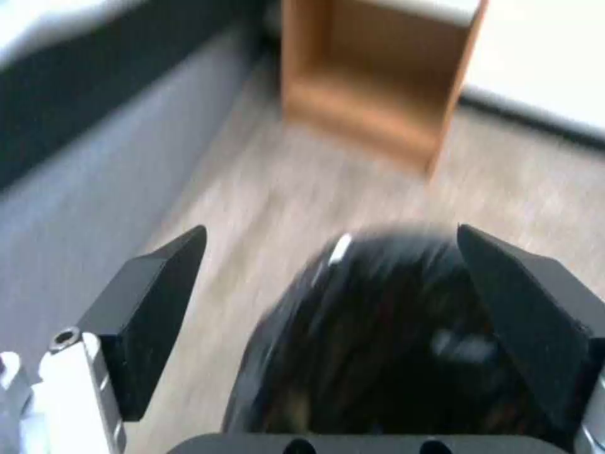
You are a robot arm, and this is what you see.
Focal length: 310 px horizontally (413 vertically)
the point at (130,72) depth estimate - 47.9 centimetres
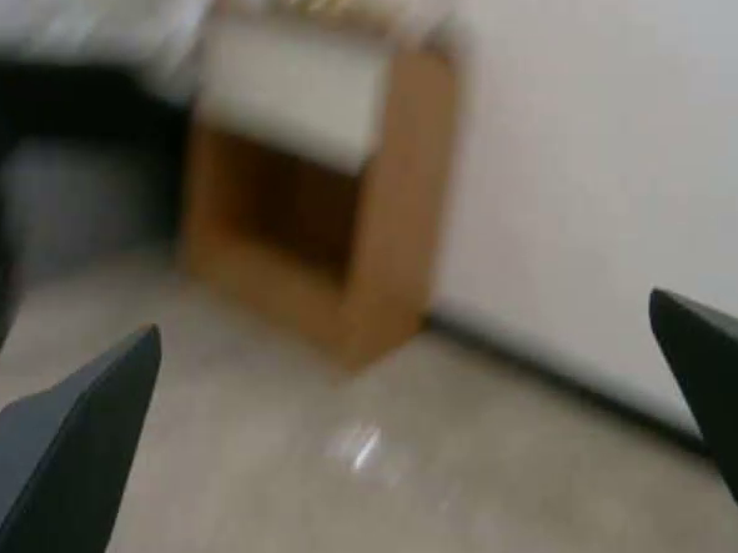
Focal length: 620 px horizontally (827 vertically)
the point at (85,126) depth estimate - 107.0 centimetres
